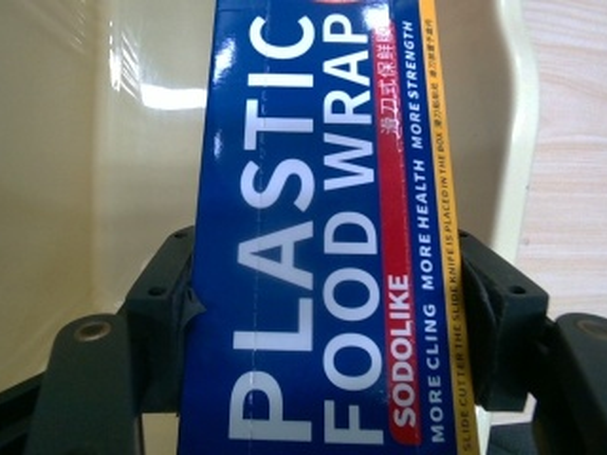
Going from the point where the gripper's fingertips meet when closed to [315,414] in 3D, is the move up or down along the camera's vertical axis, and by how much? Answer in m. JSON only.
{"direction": "down", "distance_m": 0.027}

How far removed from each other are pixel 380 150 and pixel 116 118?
0.184 metres

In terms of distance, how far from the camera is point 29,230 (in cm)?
14.9

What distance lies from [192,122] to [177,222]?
0.197 feet

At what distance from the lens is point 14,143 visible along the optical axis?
0.435 ft

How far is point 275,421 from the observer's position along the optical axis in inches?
2.95

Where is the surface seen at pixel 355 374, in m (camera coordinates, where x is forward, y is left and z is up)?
(0.078, -0.010, -0.028)

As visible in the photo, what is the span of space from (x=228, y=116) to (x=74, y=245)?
15.2cm

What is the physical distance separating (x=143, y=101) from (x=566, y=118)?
291 mm

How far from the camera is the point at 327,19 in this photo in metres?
0.101

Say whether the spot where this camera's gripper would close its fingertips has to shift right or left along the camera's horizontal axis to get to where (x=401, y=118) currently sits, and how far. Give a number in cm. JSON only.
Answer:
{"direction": "right", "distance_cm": 2.0}

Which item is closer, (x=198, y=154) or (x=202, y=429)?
(x=202, y=429)

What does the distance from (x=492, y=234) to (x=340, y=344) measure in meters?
0.058

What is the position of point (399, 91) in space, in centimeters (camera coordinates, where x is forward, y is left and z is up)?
(9.6, -2.2, 3.1)

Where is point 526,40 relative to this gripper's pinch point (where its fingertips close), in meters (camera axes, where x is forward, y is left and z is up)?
(0.008, -0.062, 0.061)

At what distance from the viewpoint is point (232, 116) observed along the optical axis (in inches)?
3.61

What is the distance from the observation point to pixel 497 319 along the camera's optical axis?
0.076 meters

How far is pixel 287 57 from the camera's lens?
96mm

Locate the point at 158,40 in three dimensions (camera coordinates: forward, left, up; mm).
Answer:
(224, 81, 104)

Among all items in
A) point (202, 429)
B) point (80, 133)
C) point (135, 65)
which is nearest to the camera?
point (202, 429)

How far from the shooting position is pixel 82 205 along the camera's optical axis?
0.681 ft

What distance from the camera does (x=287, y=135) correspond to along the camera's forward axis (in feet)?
0.299

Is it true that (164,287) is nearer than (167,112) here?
Yes

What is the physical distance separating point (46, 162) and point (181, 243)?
107mm

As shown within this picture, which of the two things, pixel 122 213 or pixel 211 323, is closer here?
pixel 211 323

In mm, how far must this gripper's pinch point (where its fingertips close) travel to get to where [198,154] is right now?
150

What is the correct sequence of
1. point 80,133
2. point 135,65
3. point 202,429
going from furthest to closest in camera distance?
point 135,65, point 80,133, point 202,429
